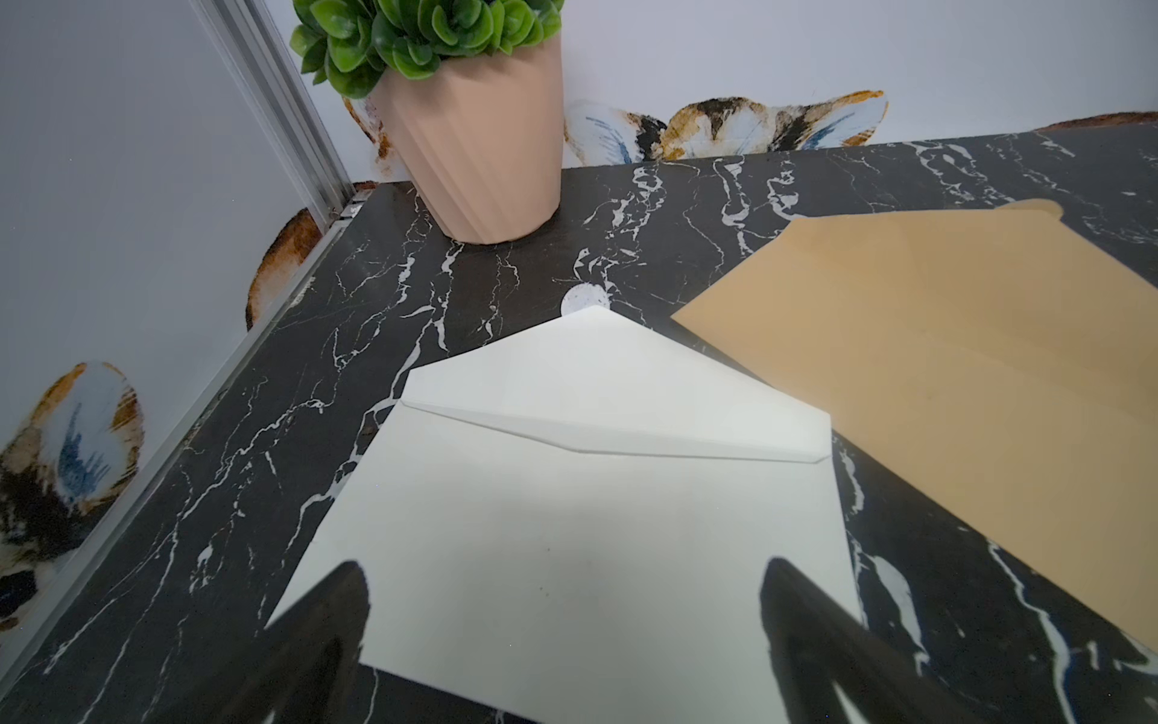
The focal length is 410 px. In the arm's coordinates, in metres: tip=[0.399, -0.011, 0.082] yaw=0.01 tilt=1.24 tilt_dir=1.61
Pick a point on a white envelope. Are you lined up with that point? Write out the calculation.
White envelope: at (585, 484)
Spot straight below the gripper: (586, 647)
Gap right in the picture: about 0.002 m
Gap up in the picture: about 0.057 m
Picture right, in the arm's axes = (cos(yaw), sin(yaw)) = (cos(0.01), sin(0.01)) = (1.000, 0.010)
Picture up, in the arm's axes = (-sin(yaw), cos(yaw)) = (-0.010, 1.000)
Move = gap right * picture right + gap up * picture up = 0.002 * (1.000, 0.010) + 0.057 * (-0.010, 1.000) = (0.001, 0.057) m
New position = tip + move = (0.399, -0.011) + (0.001, 0.057) = (0.400, 0.046) m
Distance to move = sqrt(0.001^2 + 0.057^2) = 0.057 m
Lined up (within 0.02 m)? 0.057 >= 0.02, so no
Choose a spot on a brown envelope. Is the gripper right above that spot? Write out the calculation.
Brown envelope: at (967, 333)
Spot straight below the gripper: (586, 647)
Gap right in the picture: about 0.200 m
Gap up in the picture: about 0.120 m
Picture right, in the arm's axes = (cos(yaw), sin(yaw)) = (cos(0.01), sin(0.01)) = (1.000, 0.010)
Picture up, in the arm's axes = (-sin(yaw), cos(yaw)) = (-0.010, 1.000)
Move = gap right * picture right + gap up * picture up = 0.200 * (1.000, 0.010) + 0.120 * (-0.010, 1.000) = (0.199, 0.122) m
New position = tip + move = (0.399, -0.011) + (0.199, 0.122) = (0.598, 0.111) m
Distance to move = sqrt(0.199^2 + 0.122^2) = 0.233 m
Lined up (within 0.02 m)? 0.233 >= 0.02, so no
